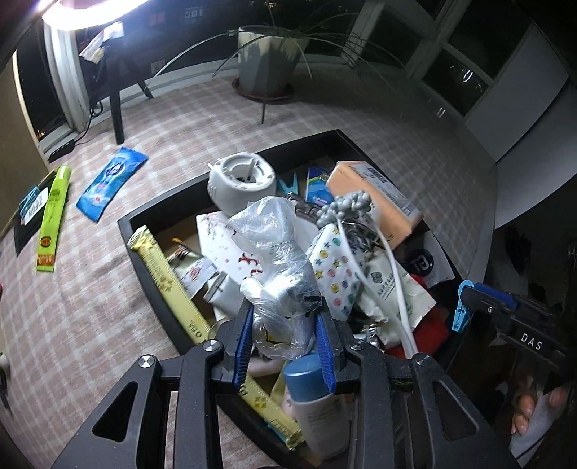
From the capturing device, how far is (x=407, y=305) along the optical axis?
7.63 inches

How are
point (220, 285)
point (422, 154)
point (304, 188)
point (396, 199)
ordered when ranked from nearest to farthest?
point (220, 285), point (396, 199), point (304, 188), point (422, 154)

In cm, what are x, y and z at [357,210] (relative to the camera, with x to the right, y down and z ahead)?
(6.7, -3.1, 19.7)

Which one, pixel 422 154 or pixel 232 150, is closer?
pixel 232 150

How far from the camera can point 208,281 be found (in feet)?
0.60

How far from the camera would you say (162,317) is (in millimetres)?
154

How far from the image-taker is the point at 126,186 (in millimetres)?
240

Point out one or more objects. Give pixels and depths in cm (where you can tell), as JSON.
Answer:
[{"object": "potted plant", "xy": [267, 61], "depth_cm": 28.9}, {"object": "cluttered black tray", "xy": [159, 213], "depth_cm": 20.3}, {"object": "green stick packet", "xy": [52, 224]}, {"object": "dotted white packet", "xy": [334, 267], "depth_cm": 17.4}, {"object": "orange box", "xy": [375, 197], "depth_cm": 21.8}, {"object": "white cable", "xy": [395, 281]}]

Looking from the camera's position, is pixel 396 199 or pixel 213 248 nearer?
pixel 213 248

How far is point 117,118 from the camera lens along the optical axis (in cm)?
23.8

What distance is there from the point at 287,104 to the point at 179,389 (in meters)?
0.47

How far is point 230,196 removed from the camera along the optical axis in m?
0.18

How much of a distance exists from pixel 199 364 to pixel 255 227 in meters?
0.07

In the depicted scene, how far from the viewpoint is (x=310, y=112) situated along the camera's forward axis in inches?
15.36

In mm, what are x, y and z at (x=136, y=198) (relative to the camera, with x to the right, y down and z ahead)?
(-192, -60, 237)

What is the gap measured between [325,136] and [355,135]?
0.466 feet

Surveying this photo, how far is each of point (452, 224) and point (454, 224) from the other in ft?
0.04

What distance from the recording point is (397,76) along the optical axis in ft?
2.61
